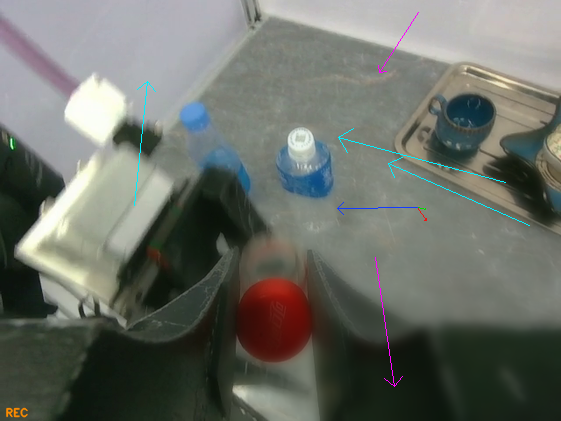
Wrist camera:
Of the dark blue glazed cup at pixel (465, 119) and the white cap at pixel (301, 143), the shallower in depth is the white cap.
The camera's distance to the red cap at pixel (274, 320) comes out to 0.12 m.
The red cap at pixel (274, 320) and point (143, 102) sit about 0.70 m from each other.
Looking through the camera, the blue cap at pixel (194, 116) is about 0.40 m away.
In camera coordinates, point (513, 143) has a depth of 0.53 m.
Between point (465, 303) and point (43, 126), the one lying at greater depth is point (43, 126).
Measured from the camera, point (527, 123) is 0.58 m away.
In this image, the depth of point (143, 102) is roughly 0.71 m.
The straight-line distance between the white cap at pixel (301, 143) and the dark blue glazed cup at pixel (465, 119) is 0.35 m.
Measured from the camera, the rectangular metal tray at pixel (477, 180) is 0.55 m away.
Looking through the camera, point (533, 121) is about 0.58 m away.
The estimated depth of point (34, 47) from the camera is 0.50 m.
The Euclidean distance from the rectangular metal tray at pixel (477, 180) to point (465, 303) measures 0.20 m.
